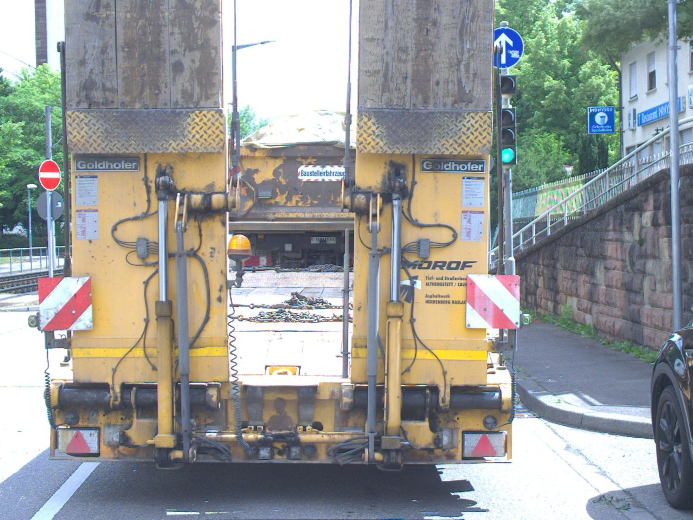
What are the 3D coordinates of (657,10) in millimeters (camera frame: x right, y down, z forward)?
(2683, -2134, 12836)

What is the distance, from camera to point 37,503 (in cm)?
823

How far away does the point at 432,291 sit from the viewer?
775 cm

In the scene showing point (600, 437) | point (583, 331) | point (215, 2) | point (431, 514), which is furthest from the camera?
point (583, 331)

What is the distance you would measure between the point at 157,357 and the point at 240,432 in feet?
1.99

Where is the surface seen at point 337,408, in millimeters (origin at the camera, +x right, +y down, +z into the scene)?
(-49, 791, 7961)

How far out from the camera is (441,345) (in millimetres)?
8052

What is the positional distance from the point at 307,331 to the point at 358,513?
192 cm

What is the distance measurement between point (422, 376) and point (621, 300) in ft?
30.3

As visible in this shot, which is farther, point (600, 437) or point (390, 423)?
point (600, 437)

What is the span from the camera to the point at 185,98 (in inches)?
297

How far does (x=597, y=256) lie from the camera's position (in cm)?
1812

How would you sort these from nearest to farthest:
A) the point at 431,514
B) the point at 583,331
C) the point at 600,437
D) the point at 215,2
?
1. the point at 215,2
2. the point at 431,514
3. the point at 600,437
4. the point at 583,331

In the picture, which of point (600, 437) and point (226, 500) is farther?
point (600, 437)

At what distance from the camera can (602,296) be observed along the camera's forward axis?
58.0 feet

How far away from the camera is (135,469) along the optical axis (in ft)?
26.0

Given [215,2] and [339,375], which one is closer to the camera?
[215,2]

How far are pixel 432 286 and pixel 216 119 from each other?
1412mm

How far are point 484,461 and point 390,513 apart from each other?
0.59m

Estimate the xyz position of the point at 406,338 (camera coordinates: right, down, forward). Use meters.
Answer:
(0.31, 0.40, 7.67)

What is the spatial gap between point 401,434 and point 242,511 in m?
1.10

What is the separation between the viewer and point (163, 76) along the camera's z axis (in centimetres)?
751

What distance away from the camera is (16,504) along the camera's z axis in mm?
8241
